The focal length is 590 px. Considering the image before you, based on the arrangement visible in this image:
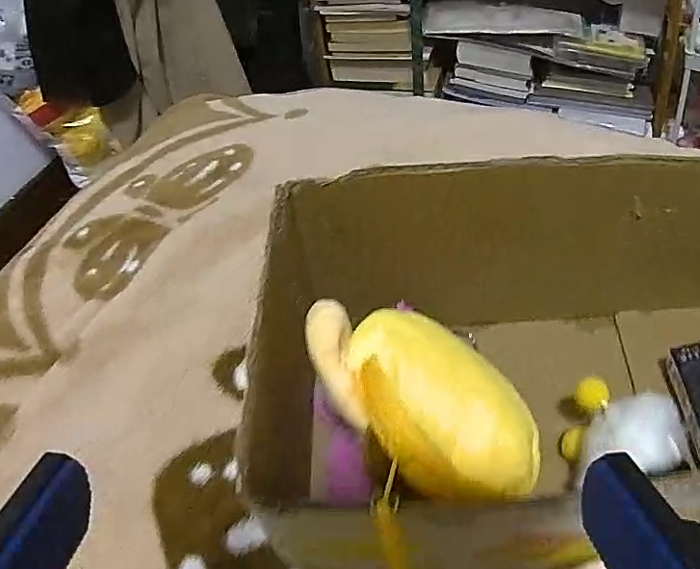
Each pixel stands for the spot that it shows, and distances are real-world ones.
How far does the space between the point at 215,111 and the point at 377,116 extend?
180mm

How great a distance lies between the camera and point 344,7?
1006mm

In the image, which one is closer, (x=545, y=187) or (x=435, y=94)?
(x=545, y=187)

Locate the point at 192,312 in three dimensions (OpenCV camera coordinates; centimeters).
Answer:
(-9.6, 1.7, 35.3)

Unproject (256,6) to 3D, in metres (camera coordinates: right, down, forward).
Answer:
(-0.186, -0.561, 1.096)

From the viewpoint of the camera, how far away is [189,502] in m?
0.267

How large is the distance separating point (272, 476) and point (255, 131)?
0.400 m

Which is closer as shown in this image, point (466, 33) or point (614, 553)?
point (614, 553)

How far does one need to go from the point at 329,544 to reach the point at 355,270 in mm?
141

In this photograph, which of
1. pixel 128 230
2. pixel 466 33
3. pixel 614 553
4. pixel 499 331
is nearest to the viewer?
pixel 614 553

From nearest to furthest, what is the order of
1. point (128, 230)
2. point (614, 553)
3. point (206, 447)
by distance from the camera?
point (614, 553) < point (206, 447) < point (128, 230)

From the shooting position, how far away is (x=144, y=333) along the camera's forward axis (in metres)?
0.343

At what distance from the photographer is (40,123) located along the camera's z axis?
40.28 inches

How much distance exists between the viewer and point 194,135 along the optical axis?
1.798 ft

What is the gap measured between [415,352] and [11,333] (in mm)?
322

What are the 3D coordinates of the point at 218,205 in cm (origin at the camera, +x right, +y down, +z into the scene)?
(-9.9, -5.9, 43.7)

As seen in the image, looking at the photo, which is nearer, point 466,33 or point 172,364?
point 172,364

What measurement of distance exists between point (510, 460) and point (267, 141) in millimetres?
389

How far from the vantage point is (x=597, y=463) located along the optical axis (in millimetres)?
103

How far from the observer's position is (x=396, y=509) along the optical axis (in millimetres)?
156

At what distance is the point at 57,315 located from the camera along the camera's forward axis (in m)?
0.387

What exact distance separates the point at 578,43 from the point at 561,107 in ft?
0.450

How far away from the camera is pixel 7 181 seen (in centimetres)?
111.8
